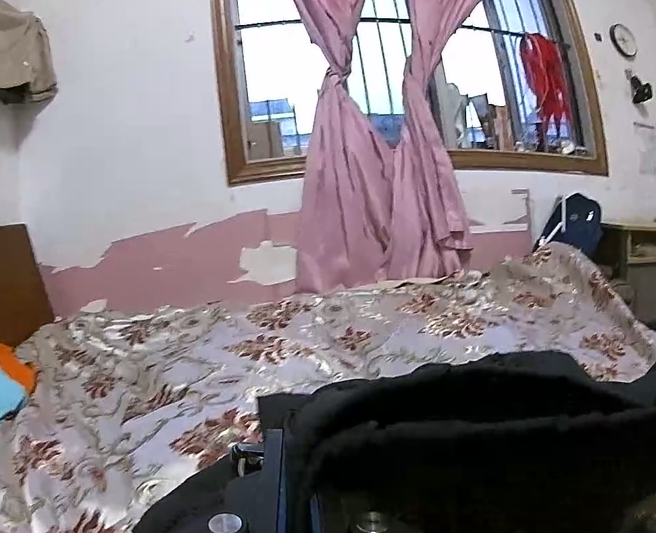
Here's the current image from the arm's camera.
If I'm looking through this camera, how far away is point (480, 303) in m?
1.26
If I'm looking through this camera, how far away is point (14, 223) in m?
1.34
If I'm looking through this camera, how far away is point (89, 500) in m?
0.44
